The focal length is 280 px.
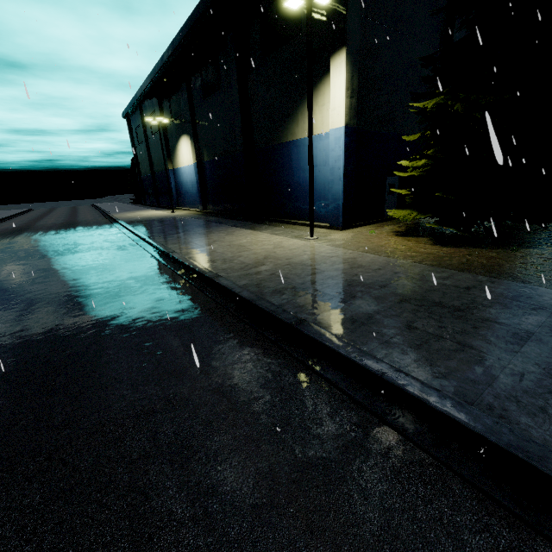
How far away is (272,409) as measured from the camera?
3.68 metres

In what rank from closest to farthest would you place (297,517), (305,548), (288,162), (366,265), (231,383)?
(305,548) → (297,517) → (231,383) → (366,265) → (288,162)

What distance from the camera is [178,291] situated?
8086mm

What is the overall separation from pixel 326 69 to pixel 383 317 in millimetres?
14710

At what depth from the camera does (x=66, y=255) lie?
534 inches

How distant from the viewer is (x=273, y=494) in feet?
8.76

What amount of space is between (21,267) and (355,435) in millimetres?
14721

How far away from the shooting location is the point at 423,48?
661 inches

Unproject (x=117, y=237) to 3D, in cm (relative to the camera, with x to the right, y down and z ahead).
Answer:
(-1032, -250, 1800)

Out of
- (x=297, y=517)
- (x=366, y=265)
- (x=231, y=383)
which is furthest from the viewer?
(x=366, y=265)

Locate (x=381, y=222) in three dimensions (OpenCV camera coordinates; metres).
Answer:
(6.60, -3.31, 17.23)

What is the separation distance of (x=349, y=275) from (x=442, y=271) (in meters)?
2.55

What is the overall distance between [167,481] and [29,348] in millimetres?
4648

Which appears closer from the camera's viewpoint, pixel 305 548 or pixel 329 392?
pixel 305 548

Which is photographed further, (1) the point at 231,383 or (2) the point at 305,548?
(1) the point at 231,383

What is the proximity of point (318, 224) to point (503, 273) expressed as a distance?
10307mm

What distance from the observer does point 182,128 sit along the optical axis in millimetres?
31484

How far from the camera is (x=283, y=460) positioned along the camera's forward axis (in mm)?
2996

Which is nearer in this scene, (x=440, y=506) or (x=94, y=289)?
(x=440, y=506)

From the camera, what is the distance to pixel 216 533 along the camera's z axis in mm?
2396

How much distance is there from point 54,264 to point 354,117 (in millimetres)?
15738

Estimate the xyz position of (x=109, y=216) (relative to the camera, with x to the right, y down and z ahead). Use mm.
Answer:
(-19015, -6766, 31609)

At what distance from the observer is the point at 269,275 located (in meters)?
8.15
